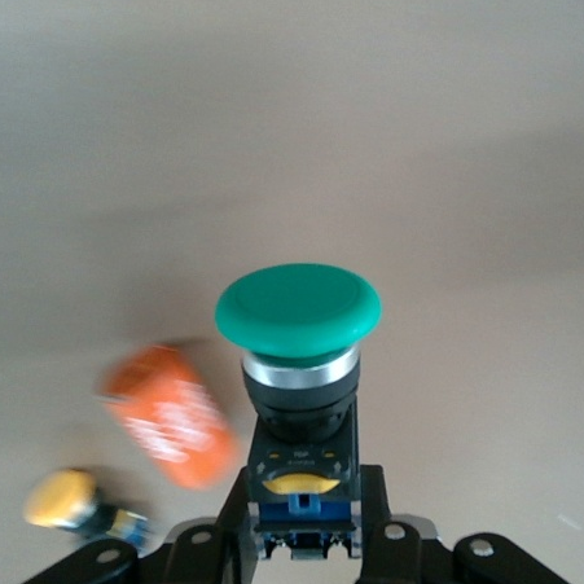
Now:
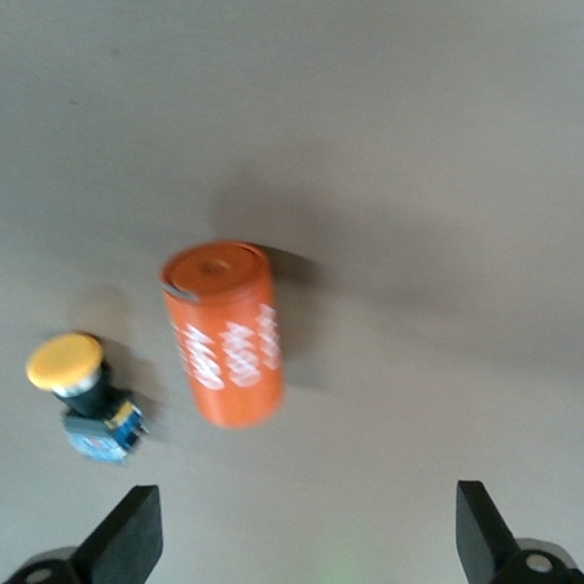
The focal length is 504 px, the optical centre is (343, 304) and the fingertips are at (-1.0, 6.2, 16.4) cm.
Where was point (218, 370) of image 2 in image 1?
[177, 446]
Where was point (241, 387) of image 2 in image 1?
[203, 452]
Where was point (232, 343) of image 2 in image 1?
[173, 419]
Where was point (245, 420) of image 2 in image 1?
[217, 474]
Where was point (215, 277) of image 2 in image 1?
[133, 375]
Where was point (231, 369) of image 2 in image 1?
[185, 440]
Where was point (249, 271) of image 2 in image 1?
[155, 360]
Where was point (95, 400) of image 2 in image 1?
[98, 521]
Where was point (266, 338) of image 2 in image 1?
[198, 406]
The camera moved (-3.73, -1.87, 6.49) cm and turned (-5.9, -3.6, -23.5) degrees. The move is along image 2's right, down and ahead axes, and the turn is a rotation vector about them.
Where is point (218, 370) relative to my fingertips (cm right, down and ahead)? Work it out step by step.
Same point in image 1: (177, 446)
Lens distortion: small
Corrected for the turn = (177, 446) rotated by (5.9, 3.6, 23.5) degrees = (182, 322)
Disparity in y = 322 - 370 = -48 px
Pixels from centre = 322 - 304 = 18 px
Depth = (focal length * move down - pixels from centre * move ahead) / disparity = (504 * (-1.87) - 18 * 6.49) / (-48) = (-942.48 - 116.82) / (-48) = -1059.3 / (-48) = 22.1 cm
Right of the camera = (x - centre x) * depth / focal length = (218 - 343) * 22.1 / 504 = -5.5 cm
Down from the camera = (y - centre y) * depth / focal length = (370 - 304) * 22.1 / 504 = 2.9 cm
From the fingertips = (right, down, depth) - fingertips = (-5.5, 2.9, 22.1) - (-1.0, 6.2, 16.4) = (-4.5, -3.3, 5.7) cm
Would closing now pinch that exact spot? no
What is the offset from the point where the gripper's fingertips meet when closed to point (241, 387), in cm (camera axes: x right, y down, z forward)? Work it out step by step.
Same point in image 1: (203, 452)
Lens distortion: small
Corrected for the turn = (203, 452) rotated by (5.9, 3.6, 23.5) degrees = (203, 338)
Disparity in y = 338 - 387 = -49 px
Pixels from centre = 338 - 304 = 34 px
Depth = (focal length * move down - pixels from centre * move ahead) / disparity = (504 * (-1.87) - 34 * 6.49) / (-49) = (-942.48 - 220.66) / (-49) = -1163.14 / (-49) = 23.7 cm
Right of the camera = (x - centre x) * depth / focal length = (241 - 343) * 23.7 / 504 = -4.8 cm
Down from the camera = (y - centre y) * depth / focal length = (387 - 304) * 23.7 / 504 = 3.9 cm
From the fingertips = (right, down, depth) - fingertips = (-4.8, 3.9, 23.7) - (-1.0, 6.2, 16.4) = (-3.8, -2.3, 7.3) cm
Would closing now pinch that exact spot? no
